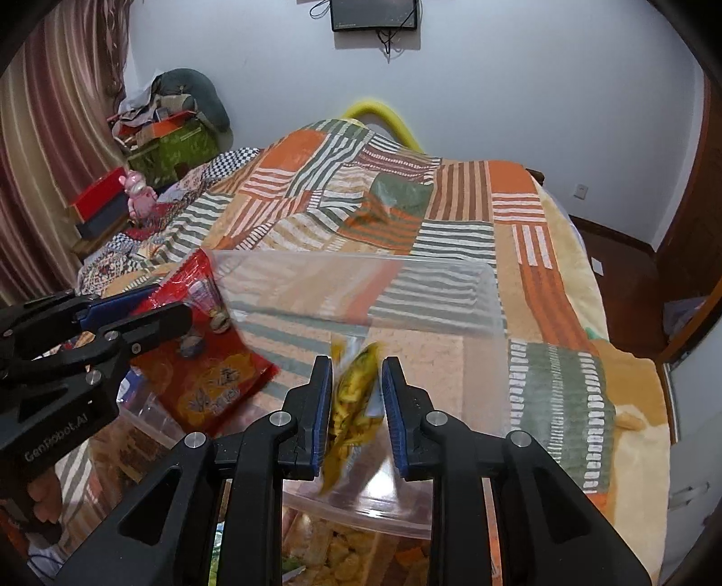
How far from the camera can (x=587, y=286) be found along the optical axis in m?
0.319

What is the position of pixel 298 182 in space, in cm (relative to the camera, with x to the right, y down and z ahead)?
(-11.4, -24.2, 53.7)

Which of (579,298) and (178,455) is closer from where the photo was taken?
(178,455)

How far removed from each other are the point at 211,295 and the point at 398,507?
0.166 meters

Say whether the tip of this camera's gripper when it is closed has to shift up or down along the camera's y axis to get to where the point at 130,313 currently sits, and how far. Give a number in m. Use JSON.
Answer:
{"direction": "up", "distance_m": 0.028}

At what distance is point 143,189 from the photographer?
772 millimetres

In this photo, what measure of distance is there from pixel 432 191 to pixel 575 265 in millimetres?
300

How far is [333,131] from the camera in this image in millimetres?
653

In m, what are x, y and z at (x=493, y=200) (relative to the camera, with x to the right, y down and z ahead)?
(0.267, -0.188, 0.459)

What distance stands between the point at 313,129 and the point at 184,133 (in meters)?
1.103

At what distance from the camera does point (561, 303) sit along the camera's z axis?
0.266 metres

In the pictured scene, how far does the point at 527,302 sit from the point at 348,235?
0.894 ft

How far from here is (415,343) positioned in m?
0.219

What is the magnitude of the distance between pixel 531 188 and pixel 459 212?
7.13 inches

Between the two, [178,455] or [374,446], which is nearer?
[178,455]

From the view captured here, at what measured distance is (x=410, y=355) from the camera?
21.2cm

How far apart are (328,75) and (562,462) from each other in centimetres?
160.6

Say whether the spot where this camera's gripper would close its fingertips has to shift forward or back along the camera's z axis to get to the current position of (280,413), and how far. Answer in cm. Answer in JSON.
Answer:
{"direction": "back", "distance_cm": 4.8}

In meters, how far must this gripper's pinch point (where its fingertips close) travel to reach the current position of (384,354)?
0.088

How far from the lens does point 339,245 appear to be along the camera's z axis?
40.2 centimetres

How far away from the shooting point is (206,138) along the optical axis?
4.360ft

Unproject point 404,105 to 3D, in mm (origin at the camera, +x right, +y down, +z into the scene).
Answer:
(260, -981, 1145)

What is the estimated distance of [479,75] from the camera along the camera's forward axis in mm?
911

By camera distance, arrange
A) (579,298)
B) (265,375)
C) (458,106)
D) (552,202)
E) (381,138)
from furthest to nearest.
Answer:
(458,106)
(381,138)
(552,202)
(579,298)
(265,375)

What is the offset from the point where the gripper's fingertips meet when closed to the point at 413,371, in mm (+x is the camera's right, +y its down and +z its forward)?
(44, 17, 72)

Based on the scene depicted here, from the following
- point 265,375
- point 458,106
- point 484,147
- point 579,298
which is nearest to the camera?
point 265,375
